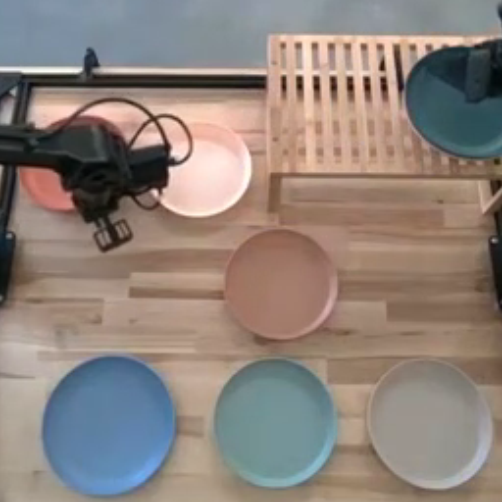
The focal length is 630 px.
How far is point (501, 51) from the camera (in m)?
0.712
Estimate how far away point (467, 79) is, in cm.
67.8
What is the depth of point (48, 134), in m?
0.780
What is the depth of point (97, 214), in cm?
97.8
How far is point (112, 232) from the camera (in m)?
0.964
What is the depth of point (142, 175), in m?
0.886
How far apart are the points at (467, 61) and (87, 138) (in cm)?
46.8
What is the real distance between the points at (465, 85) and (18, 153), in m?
0.518
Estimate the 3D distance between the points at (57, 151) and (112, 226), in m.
0.220
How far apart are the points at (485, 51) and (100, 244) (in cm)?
60.4
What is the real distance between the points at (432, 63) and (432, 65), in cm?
0.2
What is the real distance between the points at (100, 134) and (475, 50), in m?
0.467
